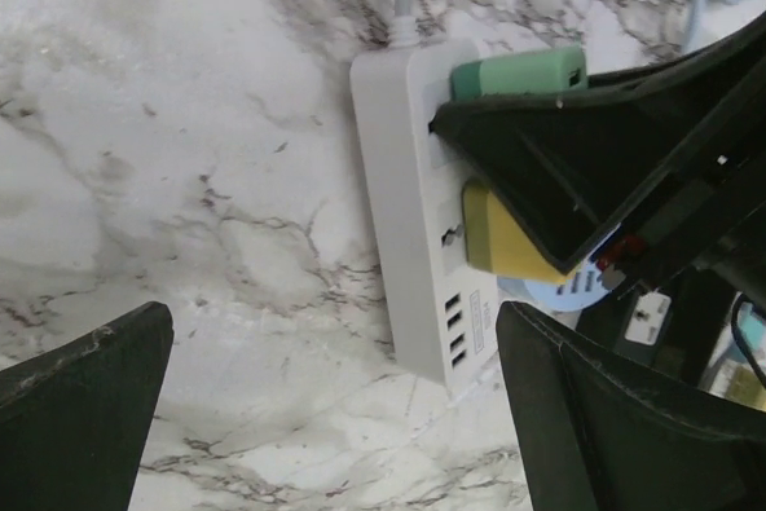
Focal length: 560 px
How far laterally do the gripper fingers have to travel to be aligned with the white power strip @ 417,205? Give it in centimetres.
Right by 3.0cm.

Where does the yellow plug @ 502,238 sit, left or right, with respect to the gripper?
Right.

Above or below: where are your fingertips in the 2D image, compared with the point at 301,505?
Above.

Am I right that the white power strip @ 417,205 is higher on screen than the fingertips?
Yes.

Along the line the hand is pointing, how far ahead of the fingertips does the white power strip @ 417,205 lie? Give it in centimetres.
8.4cm.

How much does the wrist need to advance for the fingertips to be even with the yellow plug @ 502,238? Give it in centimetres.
7.3cm.

